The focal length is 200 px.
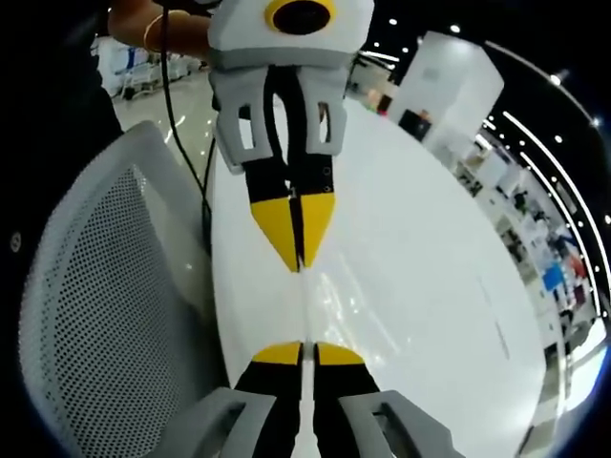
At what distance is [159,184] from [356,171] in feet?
1.382

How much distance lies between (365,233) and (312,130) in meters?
0.262

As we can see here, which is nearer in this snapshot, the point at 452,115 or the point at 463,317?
the point at 463,317

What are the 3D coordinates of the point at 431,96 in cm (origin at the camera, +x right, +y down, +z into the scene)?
(152.5, -180.5, 162.4)

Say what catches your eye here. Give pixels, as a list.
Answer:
- clear resealable bag [303,311]

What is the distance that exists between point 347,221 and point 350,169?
19.3cm

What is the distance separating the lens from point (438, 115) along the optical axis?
1.634 m

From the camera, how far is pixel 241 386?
0.060 metres

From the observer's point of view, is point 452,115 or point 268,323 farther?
point 452,115

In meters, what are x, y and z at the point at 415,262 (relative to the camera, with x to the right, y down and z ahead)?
(0.200, 0.034, 0.331)

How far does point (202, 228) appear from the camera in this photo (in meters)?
0.252

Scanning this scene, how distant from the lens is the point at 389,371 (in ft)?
0.660

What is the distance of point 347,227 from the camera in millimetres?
329

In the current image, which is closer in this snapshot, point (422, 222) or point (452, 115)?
point (422, 222)

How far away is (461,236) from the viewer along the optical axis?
0.472 m

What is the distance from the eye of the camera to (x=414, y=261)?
13.07 inches

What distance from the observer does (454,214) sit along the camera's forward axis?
547 mm

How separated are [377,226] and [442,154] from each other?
2.485 metres
